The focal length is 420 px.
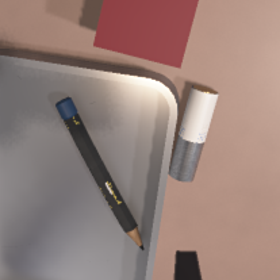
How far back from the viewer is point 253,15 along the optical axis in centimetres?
19.8

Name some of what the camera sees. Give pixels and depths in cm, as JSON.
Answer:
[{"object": "tray", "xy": [52, 191], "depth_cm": 24.4}, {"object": "cube", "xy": [148, 13], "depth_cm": 16.8}, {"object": "pencil", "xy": [98, 168], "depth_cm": 22.5}, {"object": "battery", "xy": [192, 133], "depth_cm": 20.9}]

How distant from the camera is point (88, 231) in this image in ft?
0.820

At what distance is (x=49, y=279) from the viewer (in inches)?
10.55

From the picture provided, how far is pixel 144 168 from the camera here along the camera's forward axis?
0.757ft

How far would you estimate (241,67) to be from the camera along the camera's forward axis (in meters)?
0.208

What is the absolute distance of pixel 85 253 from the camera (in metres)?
0.256

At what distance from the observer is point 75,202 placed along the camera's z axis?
244 millimetres
